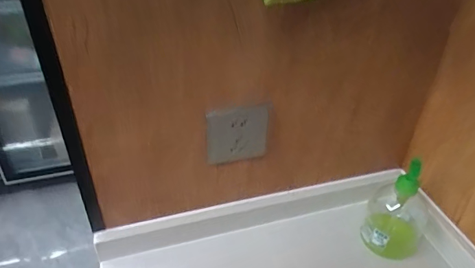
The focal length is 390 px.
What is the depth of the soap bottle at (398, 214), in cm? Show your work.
Opposite edges: (416, 157), (385, 258)
True size ≈ 15.7 cm
Size in pixels = √((416 - 385)² + (258 - 157)²) = 106 px
Depth = focal length × true size / size in pixels = 390 × 15.7 / 106 = 57.8 cm
